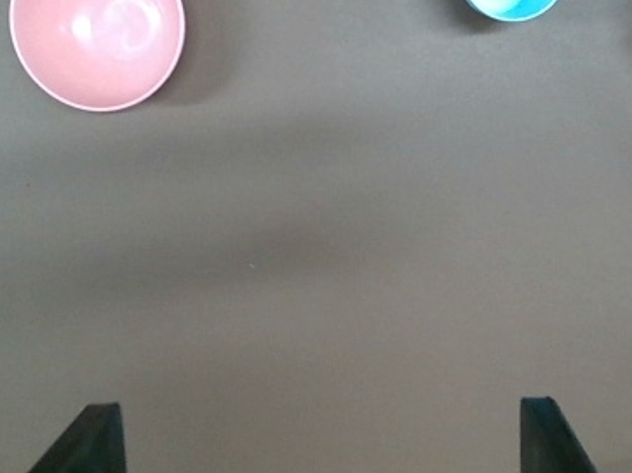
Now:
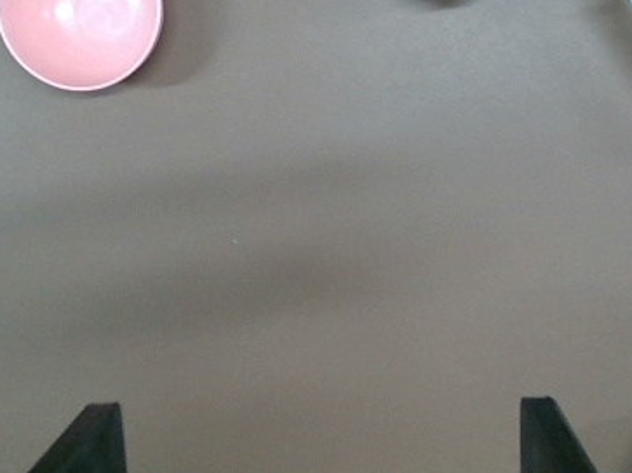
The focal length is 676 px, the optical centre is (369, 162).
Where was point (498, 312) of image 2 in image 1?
[521, 346]
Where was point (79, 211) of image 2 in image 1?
[91, 230]
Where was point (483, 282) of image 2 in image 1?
[506, 316]
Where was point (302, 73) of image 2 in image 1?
[327, 96]
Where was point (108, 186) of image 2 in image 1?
[122, 206]
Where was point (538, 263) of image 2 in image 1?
[564, 298]
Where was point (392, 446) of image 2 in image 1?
out of view
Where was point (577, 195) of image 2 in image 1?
[607, 231]
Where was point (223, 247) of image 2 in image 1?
[240, 272]
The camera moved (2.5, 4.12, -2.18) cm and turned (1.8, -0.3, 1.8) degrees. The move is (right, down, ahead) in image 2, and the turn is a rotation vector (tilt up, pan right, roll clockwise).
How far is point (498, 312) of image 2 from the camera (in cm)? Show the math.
Match in image 1: (521, 346)
Lens distortion: small
With the camera's turn undone = (521, 346) rotated by (-1.8, 0.3, -1.8) degrees = (532, 364)
Disparity in y = 364 − 312 = 52 px
Pixels from centre = 364 − 162 = 202 px
Depth = (focal length × move down − pixels from centre × move ahead) / disparity = (676 × 4.12 − 202 × (-2.18)) / 52 = (2785.12 − (-440.36)) / 52 = 3225.48 / 52 = 62.0 cm
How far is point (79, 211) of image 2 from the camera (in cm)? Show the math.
Match in image 1: (91, 230)
Lens distortion: small
With the camera's turn undone = (91, 230) rotated by (-1.8, 0.3, -1.8) degrees = (97, 260)
Disparity in y = 260 − 211 = 49 px
Pixels from centre = 260 − 162 = 98 px
Depth = (focal length × move down − pixels from centre × move ahead) / disparity = (676 × 4.12 − 98 × (-2.18)) / 49 = (2785.12 − (-213.64)) / 49 = 2998.76 / 49 = 61.2 cm
